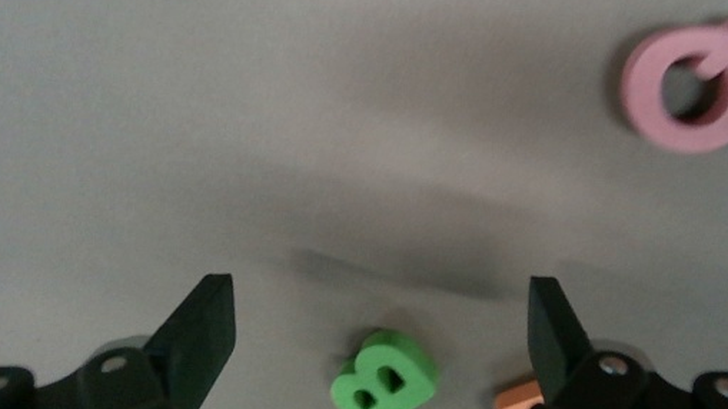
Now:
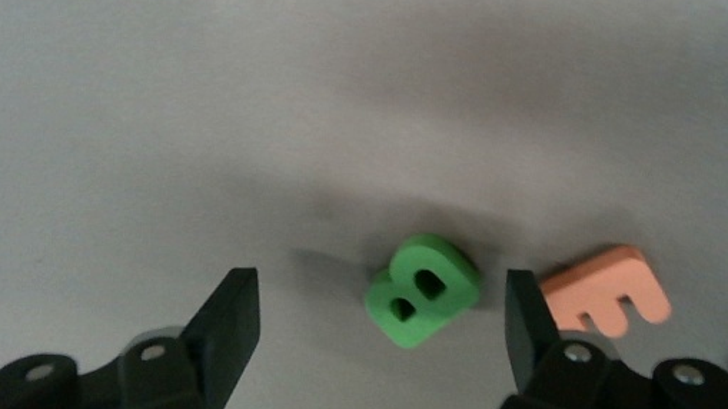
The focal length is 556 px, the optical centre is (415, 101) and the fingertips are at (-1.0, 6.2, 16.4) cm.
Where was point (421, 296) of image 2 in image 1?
[382, 390]
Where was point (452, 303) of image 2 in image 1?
[410, 397]
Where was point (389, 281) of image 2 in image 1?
[354, 373]
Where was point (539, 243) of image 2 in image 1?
[493, 356]
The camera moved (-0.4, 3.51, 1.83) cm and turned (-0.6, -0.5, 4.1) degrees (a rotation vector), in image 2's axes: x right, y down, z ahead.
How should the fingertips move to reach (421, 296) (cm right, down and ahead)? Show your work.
Same point in image 1: (382, 390)
Lens distortion: small
With the camera's turn undone = (382, 390) rotated by (0.6, 0.5, -4.1) degrees = (407, 384)
Parallax in y = 384 - 296 = 88 px
Pixels from centre = 384 - 101 = 283 px
Depth = (focal length * move down - pixels from centre * move ahead) / parallax = (556 * 3.51 - 283 * 1.83) / 88 = (1951.56 - 517.89) / 88 = 1433.67 / 88 = 16.3 cm
Right of the camera = (x - centre x) * depth / focal length = (421 - 415) * 16.3 / 556 = 0.2 cm
Down from the camera = (y - centre y) * depth / focal length = (296 - 101) * 16.3 / 556 = 5.7 cm
Offset = (right, down, depth) - fingertips = (0.2, 5.7, 16.3) - (-1.0, 6.2, 16.4) = (1.2, -0.5, -0.1) cm
Would the fingertips close on that exact spot? yes
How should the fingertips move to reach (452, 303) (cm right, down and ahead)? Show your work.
Same point in image 1: (410, 397)
Lens distortion: small
With the camera's turn undone = (410, 397) rotated by (0.6, 0.5, -4.1) degrees = (436, 389)
Parallax in y = 389 - 303 = 86 px
Pixels from centre = 389 - 101 = 288 px
Depth = (focal length * move down - pixels from centre * move ahead) / parallax = (556 * 3.51 - 288 * 1.83) / 86 = (1951.56 - 527.04) / 86 = 1424.52 / 86 = 16.6 cm
Right of the camera = (x - centre x) * depth / focal length = (452 - 415) * 16.6 / 556 = 1.1 cm
Down from the camera = (y - centre y) * depth / focal length = (303 - 101) * 16.6 / 556 = 6.0 cm
Offset = (right, down, depth) - fingertips = (1.1, 6.0, 16.6) - (-1.0, 6.2, 16.4) = (2.1, -0.2, 0.2) cm
Would the fingertips close on that exact spot? maybe
